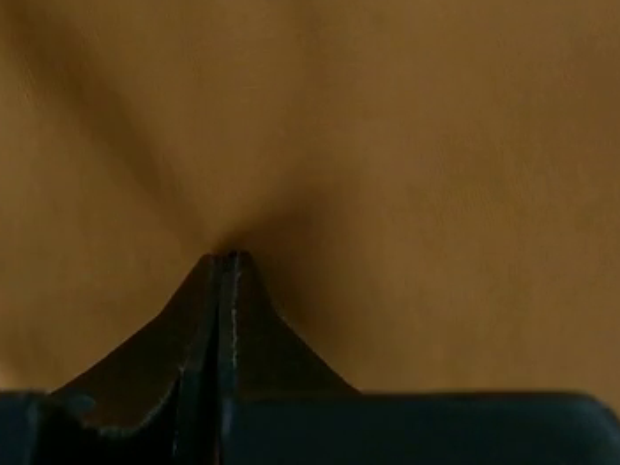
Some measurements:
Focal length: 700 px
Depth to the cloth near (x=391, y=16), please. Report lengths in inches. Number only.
5.2
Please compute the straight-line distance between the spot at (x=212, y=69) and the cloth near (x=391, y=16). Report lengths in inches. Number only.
1.5
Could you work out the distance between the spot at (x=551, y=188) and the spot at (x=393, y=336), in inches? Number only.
1.7
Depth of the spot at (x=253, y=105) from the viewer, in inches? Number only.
5.5
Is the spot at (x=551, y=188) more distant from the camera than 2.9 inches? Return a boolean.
true
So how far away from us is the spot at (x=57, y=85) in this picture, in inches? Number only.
5.8
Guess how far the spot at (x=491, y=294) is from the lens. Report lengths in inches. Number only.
5.7
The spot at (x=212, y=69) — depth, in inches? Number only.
5.5
